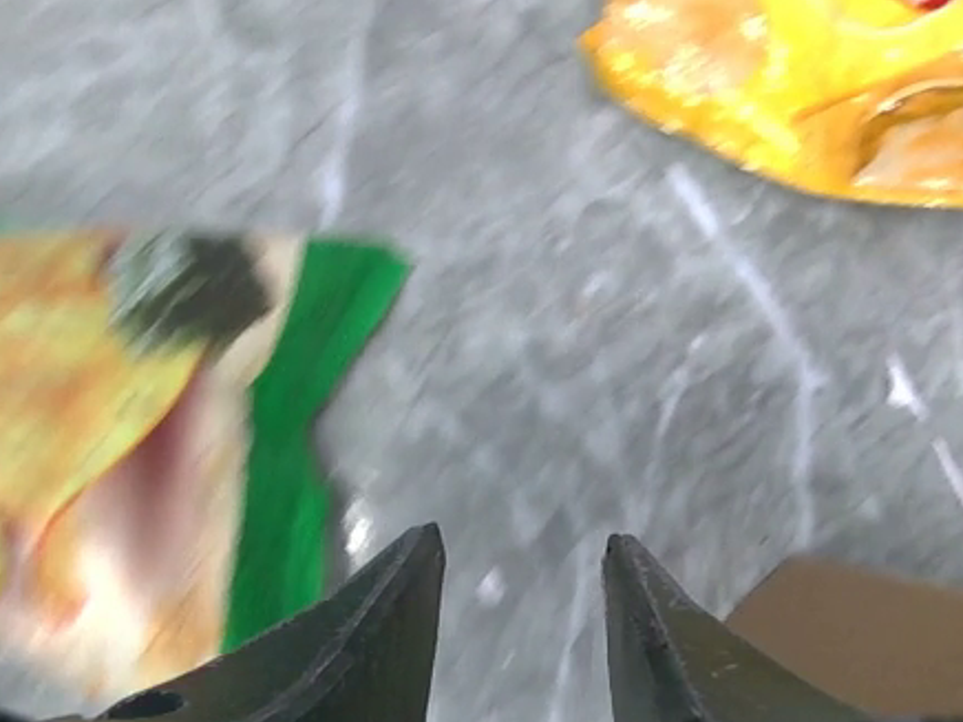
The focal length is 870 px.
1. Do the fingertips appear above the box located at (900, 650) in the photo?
yes
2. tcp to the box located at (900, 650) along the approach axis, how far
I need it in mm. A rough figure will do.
28mm
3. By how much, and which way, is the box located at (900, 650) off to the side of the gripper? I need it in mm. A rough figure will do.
right by 100mm
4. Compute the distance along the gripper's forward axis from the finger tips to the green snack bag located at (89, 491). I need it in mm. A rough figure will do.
37mm
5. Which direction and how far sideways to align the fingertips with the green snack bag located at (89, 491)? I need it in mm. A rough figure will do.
left by 103mm
